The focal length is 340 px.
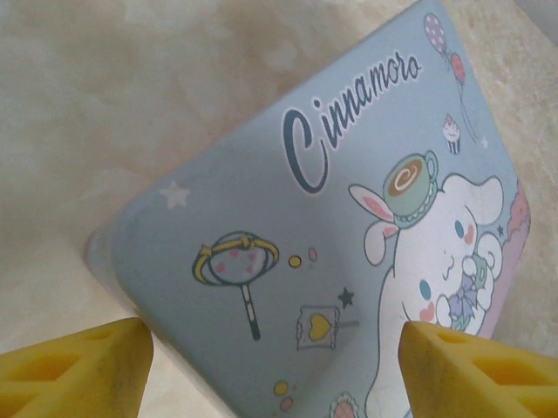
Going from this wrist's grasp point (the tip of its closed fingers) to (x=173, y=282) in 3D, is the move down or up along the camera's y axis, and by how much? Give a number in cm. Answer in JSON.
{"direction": "up", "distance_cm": 1.9}

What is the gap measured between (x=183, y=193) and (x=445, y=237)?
0.334 ft

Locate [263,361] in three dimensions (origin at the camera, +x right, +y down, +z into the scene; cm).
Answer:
(-0.2, 3.6, 8.1)

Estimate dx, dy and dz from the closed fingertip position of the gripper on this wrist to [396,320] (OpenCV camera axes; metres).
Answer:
(0.038, 0.000, 0.015)

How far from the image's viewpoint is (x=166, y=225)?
7.3 centimetres

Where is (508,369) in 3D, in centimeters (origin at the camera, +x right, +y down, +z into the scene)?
(4.9, 3.3, 7.1)

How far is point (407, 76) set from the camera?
0.405 ft

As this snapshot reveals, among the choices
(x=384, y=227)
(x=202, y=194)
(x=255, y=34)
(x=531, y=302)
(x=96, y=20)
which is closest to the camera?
(x=202, y=194)

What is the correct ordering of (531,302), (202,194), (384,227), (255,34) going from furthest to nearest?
(531,302) > (255,34) > (384,227) > (202,194)

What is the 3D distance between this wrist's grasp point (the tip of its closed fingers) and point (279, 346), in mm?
10

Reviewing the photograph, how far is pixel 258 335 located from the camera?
0.081 meters

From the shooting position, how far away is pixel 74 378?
0.061m

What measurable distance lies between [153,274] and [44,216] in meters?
0.078

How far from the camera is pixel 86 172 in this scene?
0.131m

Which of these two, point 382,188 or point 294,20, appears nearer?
point 382,188

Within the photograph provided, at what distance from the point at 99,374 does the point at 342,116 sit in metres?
0.090

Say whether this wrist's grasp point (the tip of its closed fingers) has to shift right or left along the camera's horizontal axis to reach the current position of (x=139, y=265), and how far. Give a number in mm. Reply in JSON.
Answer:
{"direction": "left", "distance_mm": 28}

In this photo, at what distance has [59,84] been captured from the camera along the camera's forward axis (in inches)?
5.09

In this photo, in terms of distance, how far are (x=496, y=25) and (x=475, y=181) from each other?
1.132 ft

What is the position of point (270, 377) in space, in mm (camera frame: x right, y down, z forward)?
(-1, 40, 82)

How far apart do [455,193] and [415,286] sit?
0.152 feet

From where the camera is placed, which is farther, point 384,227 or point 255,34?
point 255,34

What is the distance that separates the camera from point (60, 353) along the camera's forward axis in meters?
0.071

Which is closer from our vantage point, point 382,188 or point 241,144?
point 241,144

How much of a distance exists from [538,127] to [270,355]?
1.614 ft

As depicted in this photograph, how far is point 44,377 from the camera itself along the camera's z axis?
72mm

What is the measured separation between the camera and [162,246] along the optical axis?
7.2 centimetres
